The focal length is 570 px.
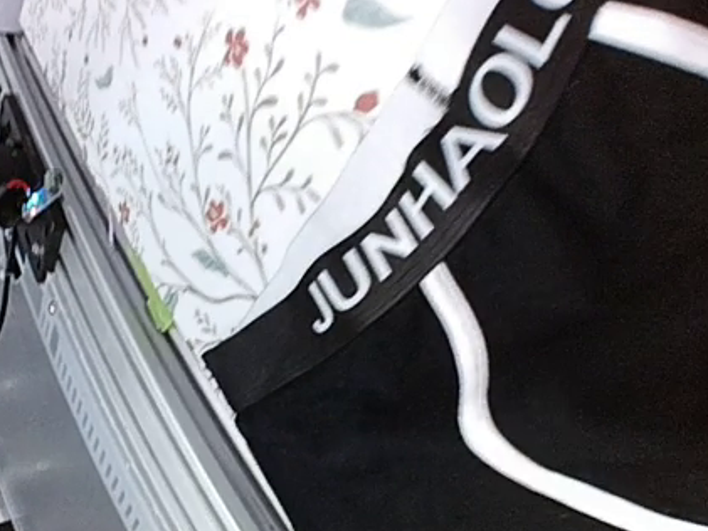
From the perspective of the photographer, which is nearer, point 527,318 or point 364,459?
point 527,318

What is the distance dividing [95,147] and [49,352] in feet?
0.60

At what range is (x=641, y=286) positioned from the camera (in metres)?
0.14

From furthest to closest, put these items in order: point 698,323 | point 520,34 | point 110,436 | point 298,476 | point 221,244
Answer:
point 110,436, point 221,244, point 298,476, point 520,34, point 698,323

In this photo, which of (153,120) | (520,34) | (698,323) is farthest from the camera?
(153,120)

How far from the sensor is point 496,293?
0.542 feet

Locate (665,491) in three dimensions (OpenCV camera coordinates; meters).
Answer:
(0.085, 0.059, 0.131)

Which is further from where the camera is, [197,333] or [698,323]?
[197,333]

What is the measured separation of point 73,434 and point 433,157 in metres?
0.37

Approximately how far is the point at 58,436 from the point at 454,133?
1.381 feet

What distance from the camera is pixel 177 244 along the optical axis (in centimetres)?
27.9

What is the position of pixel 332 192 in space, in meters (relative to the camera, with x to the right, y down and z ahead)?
(-0.008, -0.027, 0.209)

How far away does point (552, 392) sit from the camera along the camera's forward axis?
15.4 centimetres

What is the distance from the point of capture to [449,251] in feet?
0.57

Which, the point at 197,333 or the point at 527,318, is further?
the point at 197,333

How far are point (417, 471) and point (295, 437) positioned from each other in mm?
59

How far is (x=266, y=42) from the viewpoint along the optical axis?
8.92 inches

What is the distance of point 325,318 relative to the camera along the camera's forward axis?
0.21 meters

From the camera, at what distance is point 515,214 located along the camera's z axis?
0.520ft

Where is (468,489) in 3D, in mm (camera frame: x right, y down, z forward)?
(38, 72, 174)

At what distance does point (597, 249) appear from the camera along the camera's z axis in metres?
0.14

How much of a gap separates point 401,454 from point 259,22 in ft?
0.60

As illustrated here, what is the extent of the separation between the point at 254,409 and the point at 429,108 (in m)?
0.14
